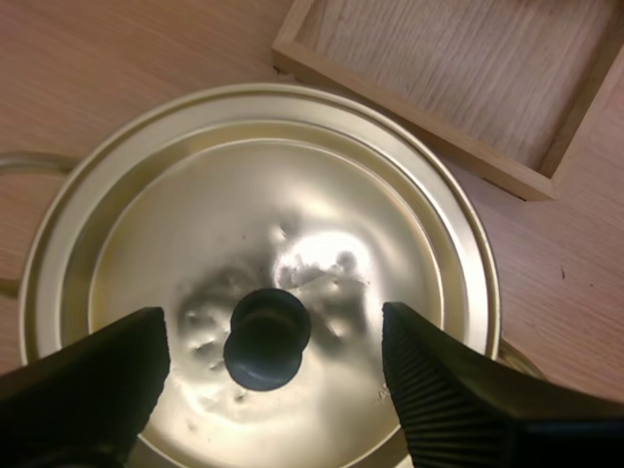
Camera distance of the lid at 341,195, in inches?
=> 6 in.
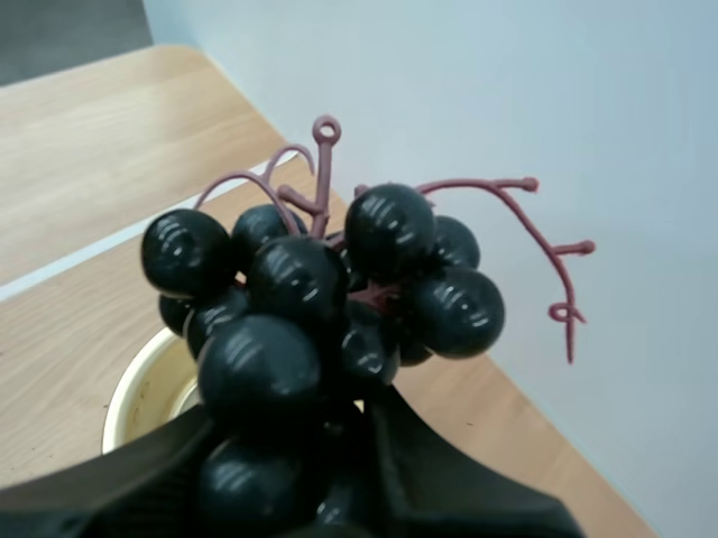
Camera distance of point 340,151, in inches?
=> 16 in.
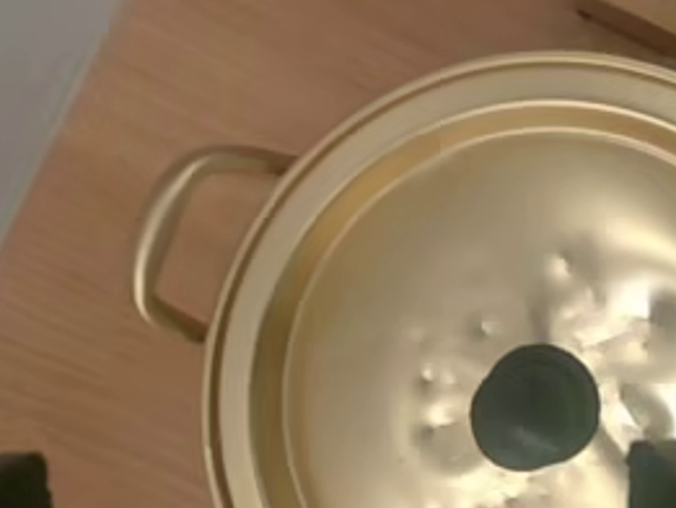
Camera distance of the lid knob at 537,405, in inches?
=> 8 in.
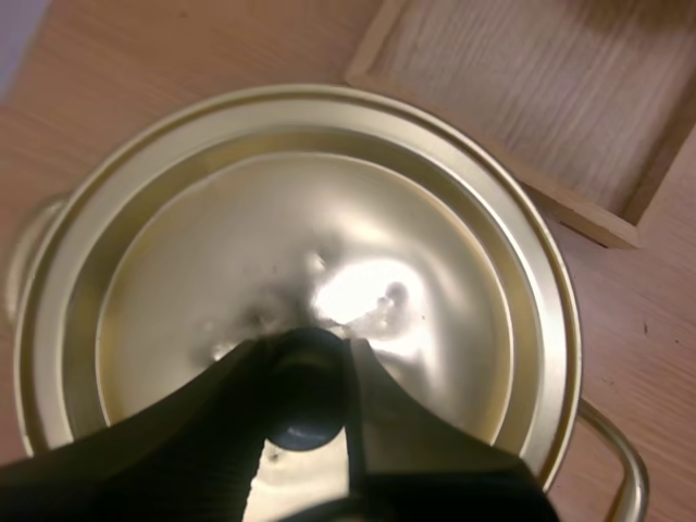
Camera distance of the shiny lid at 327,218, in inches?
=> 6 in.
